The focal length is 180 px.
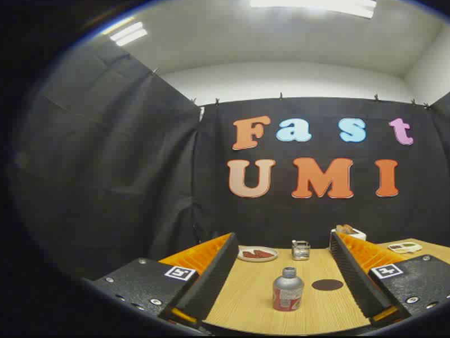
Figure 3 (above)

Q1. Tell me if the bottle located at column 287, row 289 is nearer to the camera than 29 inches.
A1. Yes

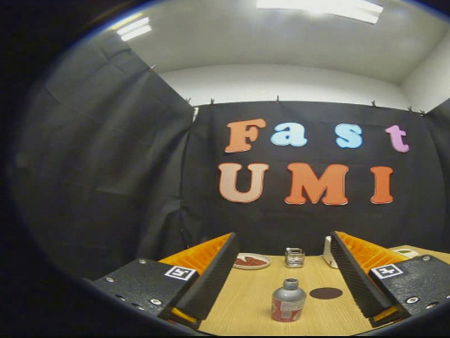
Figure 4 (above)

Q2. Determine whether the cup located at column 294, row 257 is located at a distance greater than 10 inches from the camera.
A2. Yes

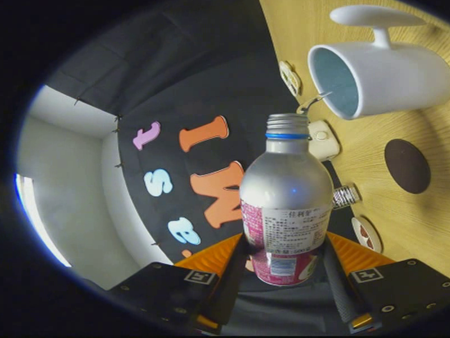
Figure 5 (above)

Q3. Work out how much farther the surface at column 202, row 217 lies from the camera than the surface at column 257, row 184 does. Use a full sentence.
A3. In this image, the surface at column 202, row 217 is behind the surface at column 257, row 184 by roughly 30.4 inches.

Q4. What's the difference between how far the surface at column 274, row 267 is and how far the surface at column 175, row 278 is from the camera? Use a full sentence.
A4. Seen from the camera, the surface at column 274, row 267 lies further off than the surface at column 175, row 278 by about 1.4 inches.

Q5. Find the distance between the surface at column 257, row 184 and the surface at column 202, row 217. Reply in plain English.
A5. Straight-line distance, the surface at column 257, row 184 to the surface at column 202, row 217: 32.5 inches.

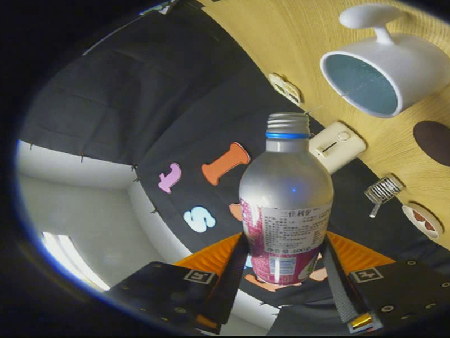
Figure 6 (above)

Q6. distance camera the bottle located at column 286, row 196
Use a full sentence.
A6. The z-distance from the camera to the bottle located at column 286, row 196 is 3.6 inches.

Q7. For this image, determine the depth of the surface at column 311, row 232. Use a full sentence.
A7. In camera coordinates, the surface at column 311, row 232 has a depth of 3.8 inches.

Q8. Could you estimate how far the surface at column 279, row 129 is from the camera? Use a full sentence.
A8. The surface at column 279, row 129 is at a depth of 3.8 inches.

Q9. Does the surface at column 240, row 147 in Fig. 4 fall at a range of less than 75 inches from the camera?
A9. Yes

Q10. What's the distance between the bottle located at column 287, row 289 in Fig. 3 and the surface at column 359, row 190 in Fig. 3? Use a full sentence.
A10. The segment joining the bottle located at column 287, row 289 in Fig. 3 and the surface at column 359, row 190 in Fig. 3 has a length of 31.7 inches.

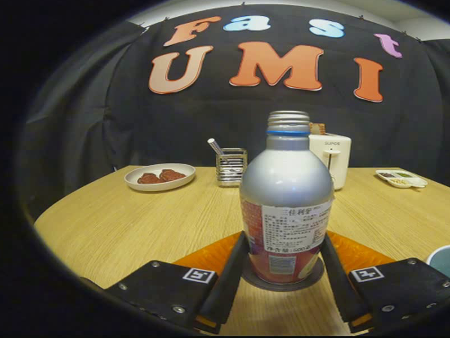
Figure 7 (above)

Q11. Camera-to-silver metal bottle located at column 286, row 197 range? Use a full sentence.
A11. From the lens, the silver metal bottle located at column 286, row 197 is about 3.6 inches away.

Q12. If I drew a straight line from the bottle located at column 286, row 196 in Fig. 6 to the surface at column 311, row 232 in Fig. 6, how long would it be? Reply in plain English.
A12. Straight-line distance, the bottle located at column 286, row 196 in Fig. 6 to the surface at column 311, row 232 in Fig. 6: 1.4 inches.

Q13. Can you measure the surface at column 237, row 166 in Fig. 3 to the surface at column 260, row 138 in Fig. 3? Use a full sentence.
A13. The straight-line distance between the surface at column 237, row 166 in Fig. 3 and the surface at column 260, row 138 in Fig. 3 is 9.7 inches.

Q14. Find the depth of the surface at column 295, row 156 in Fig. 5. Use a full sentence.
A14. In camera coordinates, the surface at column 295, row 156 in Fig. 5 has a depth of 3.9 inches.

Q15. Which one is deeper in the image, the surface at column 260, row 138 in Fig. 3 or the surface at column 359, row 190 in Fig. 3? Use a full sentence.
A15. Of the surface at column 359, row 190 in Fig. 3 and the surface at column 260, row 138 in Fig. 3, the one sitting further away is the surface at column 260, row 138 in Fig. 3.

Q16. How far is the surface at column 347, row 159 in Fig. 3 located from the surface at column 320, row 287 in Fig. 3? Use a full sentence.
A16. The estimated distance from the surface at column 320, row 287 in Fig. 3 to the surface at column 347, row 159 in Fig. 3 is 31.2 inches.

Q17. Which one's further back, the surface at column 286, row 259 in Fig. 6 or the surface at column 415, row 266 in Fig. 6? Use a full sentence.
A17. Out of the surface at column 286, row 259 in Fig. 6 and the surface at column 415, row 266 in Fig. 6, the one further from the camera is the surface at column 286, row 259 in Fig. 6.

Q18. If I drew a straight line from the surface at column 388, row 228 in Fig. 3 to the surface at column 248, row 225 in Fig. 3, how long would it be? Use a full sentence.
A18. The estimated distance from the surface at column 248, row 225 in Fig. 3 to the surface at column 388, row 228 in Fig. 3 is 33.3 inches.

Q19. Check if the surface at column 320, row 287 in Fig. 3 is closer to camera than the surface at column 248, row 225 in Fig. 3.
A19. Yes

